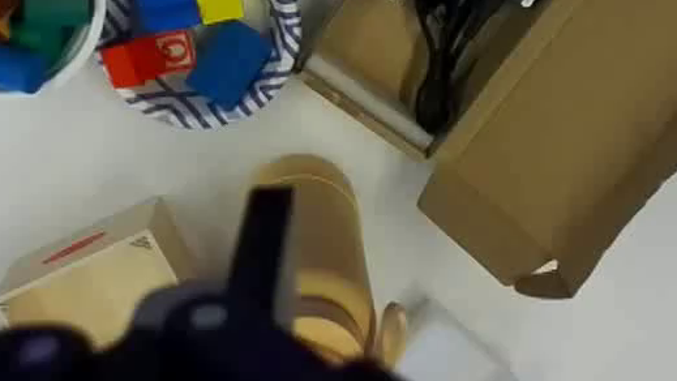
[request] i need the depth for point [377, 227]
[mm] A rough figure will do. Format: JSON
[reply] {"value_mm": 793}
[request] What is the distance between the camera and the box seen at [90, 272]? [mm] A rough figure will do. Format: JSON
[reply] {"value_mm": 788}
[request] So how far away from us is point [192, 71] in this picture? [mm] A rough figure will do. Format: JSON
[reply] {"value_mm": 692}
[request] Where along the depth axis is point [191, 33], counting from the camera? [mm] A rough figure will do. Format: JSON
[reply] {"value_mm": 689}
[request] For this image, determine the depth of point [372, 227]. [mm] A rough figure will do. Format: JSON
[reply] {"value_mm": 792}
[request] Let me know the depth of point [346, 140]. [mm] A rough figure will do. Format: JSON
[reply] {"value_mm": 760}
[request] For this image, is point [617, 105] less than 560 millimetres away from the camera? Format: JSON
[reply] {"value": false}
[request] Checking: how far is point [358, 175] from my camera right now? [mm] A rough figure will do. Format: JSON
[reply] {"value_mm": 773}
